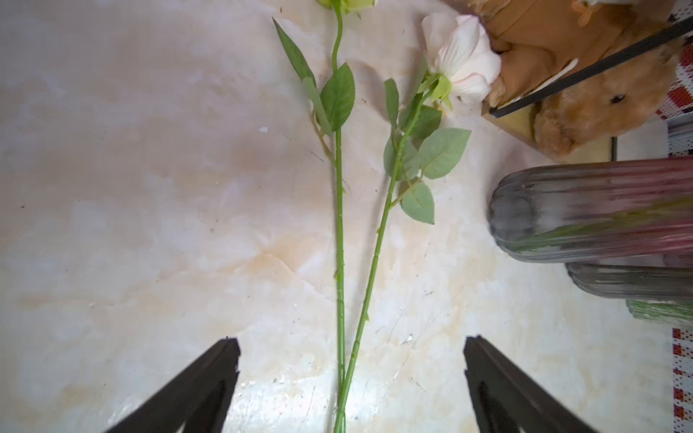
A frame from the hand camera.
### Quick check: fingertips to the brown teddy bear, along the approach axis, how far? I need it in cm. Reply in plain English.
Still 23.1 cm.

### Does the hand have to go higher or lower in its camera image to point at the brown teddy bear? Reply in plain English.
Nudge it up.

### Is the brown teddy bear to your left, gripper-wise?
nope

